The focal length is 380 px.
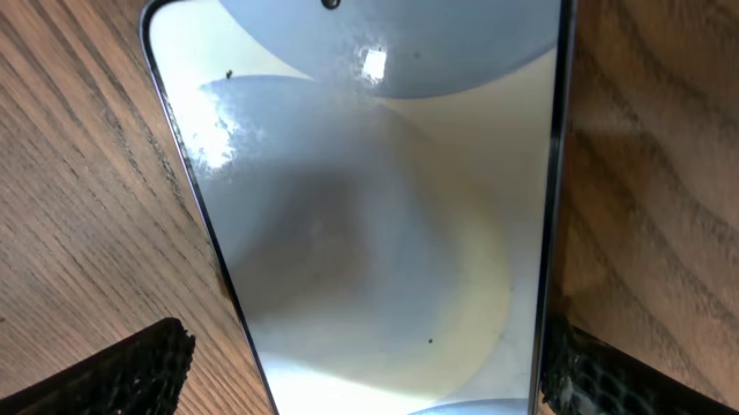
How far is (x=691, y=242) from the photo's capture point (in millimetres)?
82

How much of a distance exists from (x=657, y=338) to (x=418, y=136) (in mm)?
80

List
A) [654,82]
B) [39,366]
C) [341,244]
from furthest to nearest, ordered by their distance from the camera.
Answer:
[39,366]
[341,244]
[654,82]

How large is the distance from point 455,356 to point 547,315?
0.03m

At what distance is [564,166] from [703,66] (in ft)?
0.09

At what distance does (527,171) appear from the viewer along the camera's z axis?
79 millimetres

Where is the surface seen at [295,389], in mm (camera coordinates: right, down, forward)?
(-24, 56, 116)

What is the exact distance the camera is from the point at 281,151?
82 mm

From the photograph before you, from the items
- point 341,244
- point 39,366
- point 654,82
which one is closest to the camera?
point 654,82

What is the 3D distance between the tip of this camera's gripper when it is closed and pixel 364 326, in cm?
0.5

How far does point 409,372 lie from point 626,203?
69mm

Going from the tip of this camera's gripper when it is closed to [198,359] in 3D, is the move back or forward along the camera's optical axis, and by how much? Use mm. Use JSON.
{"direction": "forward", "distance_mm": 25}

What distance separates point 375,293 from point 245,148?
0.05m

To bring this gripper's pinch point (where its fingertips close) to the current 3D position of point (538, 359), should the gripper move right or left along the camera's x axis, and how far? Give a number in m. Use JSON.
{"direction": "right", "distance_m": 0.046}

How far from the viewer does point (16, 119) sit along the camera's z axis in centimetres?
9.0

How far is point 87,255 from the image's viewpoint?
107 mm

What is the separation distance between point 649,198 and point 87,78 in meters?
0.13

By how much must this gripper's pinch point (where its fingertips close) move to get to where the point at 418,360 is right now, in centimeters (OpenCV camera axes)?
(1.4, 0.8, 0.8)

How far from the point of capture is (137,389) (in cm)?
7.8

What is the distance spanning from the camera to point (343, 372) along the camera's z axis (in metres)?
0.11

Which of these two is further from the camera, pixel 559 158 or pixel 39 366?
pixel 39 366

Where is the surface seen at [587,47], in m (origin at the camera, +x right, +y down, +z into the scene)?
(0.039, -0.029, 0.068)

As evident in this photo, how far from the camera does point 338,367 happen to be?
0.11 metres

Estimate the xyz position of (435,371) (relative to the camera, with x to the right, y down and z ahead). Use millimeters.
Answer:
(18, 45, 104)

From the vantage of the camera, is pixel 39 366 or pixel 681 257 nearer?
pixel 681 257

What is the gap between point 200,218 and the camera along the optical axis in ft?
0.32
